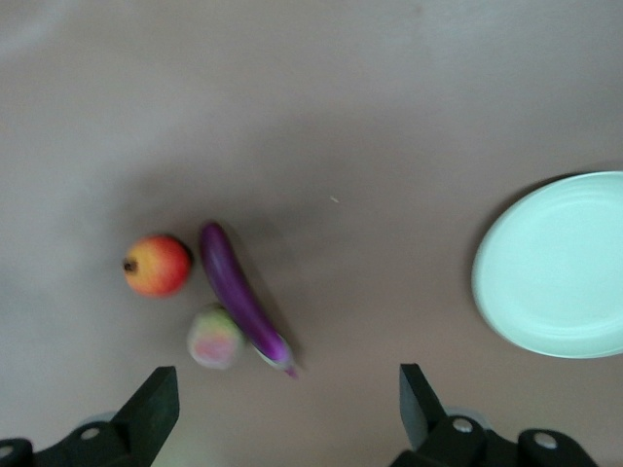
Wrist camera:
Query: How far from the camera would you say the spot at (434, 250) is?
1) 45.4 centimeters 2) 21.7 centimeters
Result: 1)
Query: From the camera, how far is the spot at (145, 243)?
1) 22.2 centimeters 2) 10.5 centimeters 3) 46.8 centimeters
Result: 3)
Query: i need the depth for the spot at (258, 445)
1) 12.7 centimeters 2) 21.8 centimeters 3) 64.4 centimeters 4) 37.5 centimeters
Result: 3)
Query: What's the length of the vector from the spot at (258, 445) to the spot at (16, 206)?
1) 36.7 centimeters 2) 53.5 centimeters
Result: 2)
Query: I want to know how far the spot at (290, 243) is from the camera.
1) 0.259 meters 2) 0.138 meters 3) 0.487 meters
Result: 3)
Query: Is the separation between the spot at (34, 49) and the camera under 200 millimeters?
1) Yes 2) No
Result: 2)
